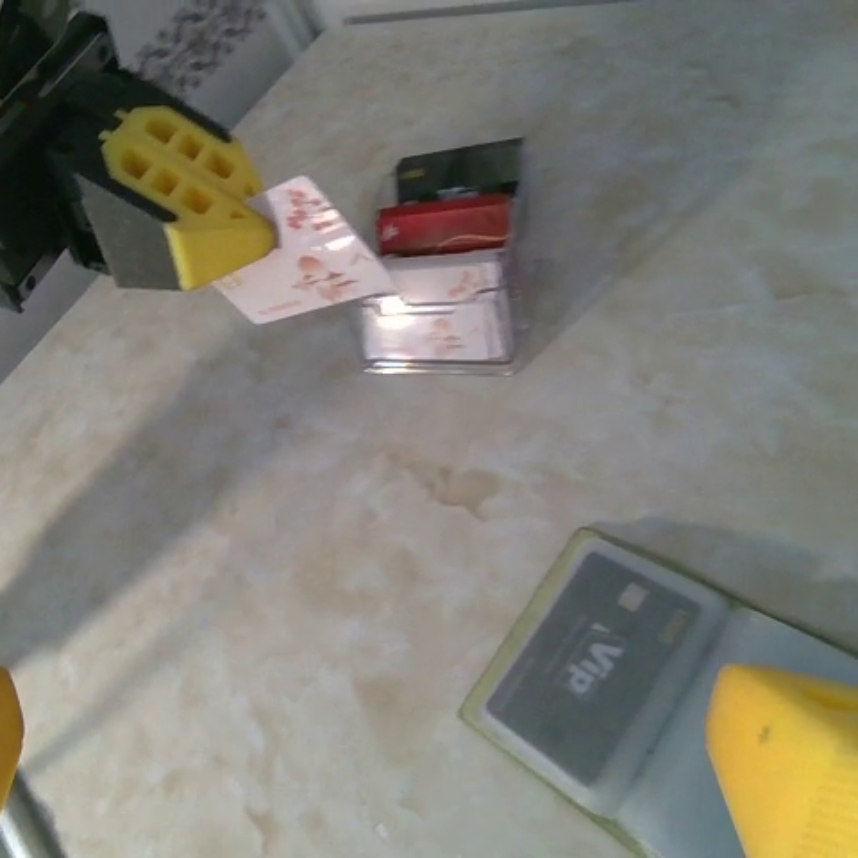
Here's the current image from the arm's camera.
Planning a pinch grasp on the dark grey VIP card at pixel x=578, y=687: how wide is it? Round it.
Roughly 5 cm.
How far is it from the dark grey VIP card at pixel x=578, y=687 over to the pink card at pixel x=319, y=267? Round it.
It's about 20 cm.
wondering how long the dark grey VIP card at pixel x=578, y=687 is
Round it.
My estimate is 8 cm.
